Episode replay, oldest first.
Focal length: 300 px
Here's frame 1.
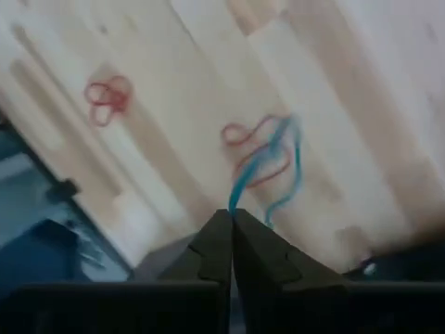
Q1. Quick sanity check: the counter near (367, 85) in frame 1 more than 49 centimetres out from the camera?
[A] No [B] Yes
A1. A

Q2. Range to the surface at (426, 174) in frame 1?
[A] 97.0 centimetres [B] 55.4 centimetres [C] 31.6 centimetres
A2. C

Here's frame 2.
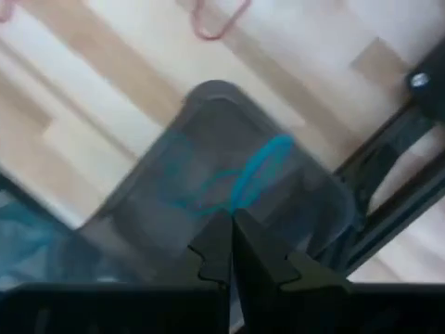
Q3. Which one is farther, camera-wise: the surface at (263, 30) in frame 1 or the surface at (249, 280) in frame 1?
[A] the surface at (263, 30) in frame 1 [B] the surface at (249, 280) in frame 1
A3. A

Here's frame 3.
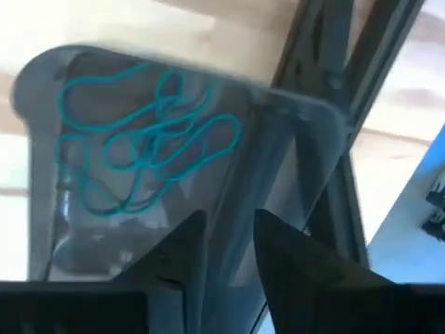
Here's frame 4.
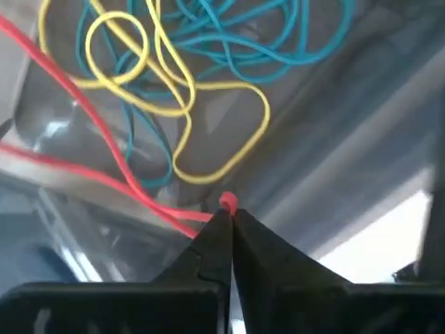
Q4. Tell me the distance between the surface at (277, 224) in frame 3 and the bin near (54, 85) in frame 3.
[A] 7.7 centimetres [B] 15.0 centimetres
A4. B

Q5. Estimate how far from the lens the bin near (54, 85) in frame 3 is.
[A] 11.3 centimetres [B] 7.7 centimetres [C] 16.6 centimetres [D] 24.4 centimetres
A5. C

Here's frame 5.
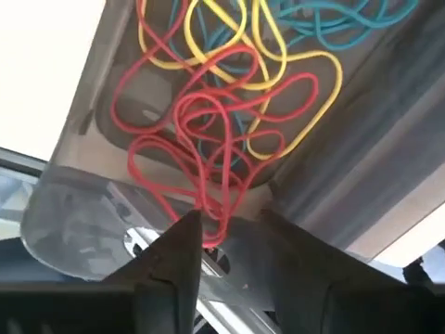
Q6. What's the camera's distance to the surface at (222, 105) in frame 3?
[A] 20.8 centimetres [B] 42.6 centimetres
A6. A

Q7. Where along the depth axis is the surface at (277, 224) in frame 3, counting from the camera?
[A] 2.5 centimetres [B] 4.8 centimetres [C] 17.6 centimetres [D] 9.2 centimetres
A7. D

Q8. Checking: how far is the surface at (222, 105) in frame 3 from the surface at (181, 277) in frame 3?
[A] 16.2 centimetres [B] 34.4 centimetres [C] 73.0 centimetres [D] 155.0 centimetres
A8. A

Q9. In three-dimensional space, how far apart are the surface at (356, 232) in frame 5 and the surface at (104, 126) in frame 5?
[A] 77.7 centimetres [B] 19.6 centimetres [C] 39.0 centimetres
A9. B

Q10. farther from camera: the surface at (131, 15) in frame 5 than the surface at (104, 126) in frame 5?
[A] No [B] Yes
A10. A

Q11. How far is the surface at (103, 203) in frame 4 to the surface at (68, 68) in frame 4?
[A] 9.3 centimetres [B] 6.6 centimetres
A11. A

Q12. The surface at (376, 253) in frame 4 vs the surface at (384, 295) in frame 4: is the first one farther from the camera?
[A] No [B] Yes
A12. B

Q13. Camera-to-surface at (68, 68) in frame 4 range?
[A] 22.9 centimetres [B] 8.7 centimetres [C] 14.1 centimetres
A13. C

